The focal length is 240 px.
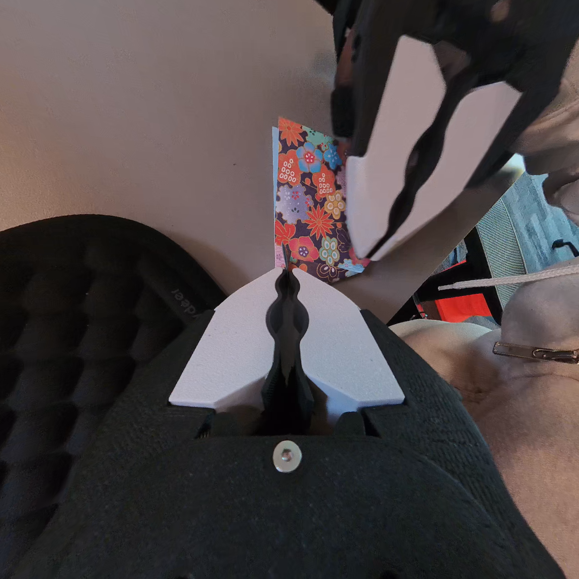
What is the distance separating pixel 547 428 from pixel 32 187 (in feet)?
0.744

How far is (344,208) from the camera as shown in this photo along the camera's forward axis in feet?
0.556

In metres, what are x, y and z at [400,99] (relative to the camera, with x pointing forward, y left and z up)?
(0.099, -0.045, 0.077)

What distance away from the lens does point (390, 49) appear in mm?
90

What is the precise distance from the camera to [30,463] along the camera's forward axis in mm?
78

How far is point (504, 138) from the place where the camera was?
113 mm

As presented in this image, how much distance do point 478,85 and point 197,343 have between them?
0.523 ft

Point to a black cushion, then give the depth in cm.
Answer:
(72, 313), 8.7 cm

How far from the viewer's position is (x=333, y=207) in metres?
0.166

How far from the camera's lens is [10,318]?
7.9cm

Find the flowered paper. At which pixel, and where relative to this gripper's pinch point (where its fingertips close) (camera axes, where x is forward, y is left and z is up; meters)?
[308, 200], offset (0.015, -0.013, 0.048)

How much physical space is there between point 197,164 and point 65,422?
125 mm

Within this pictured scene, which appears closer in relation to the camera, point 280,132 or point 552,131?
point 280,132

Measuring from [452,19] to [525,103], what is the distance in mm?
51

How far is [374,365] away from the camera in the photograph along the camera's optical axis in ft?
0.240

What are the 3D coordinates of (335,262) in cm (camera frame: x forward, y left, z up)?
(16.3, -3.1, 1.8)

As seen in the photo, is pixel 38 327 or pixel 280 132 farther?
pixel 280 132

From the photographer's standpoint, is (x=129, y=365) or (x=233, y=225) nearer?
(x=129, y=365)

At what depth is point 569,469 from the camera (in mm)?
83

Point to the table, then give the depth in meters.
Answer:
(141, 109), 0.120 meters
